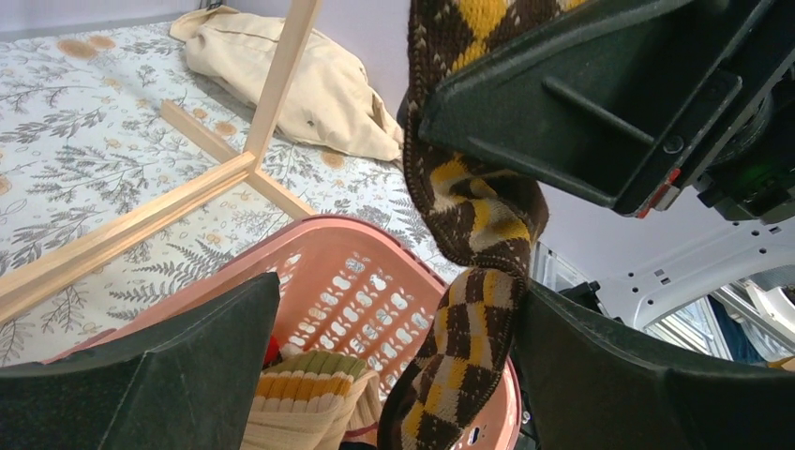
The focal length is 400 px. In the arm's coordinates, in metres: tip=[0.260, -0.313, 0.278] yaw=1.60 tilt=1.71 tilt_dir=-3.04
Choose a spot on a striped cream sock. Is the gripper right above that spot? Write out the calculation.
Striped cream sock: pixel (300, 394)
Going straight down, the gripper lands at: (393, 279)
Offset right in the picture: about 0.011 m, ignoring height (the point only appears left of the landing spot because of the viewpoint)
Offset up in the picture: about 0.023 m, ignoring height (the point only appears below the landing spot because of the viewpoint)
Picture right, in the arm's axes = (cos(yaw), sin(yaw)) = (cos(1.60), sin(1.60)) = (-0.029, 1.000)
Picture up, in the arm's axes = (-sin(yaw), cos(yaw)) = (-1.000, -0.029)
Move = offset right * picture right + offset up * picture up = 0.011 * (-0.029, 1.000) + 0.023 * (-1.000, -0.029) = (-0.023, 0.010) m
New position = tip + move = (0.260, -0.313) + (-0.023, 0.010) = (0.237, -0.303) m
Distance to move = sqrt((-0.023)^2 + 0.010^2) = 0.025 m
Lined up (within 0.02 m)? 0.025 >= 0.02, so no
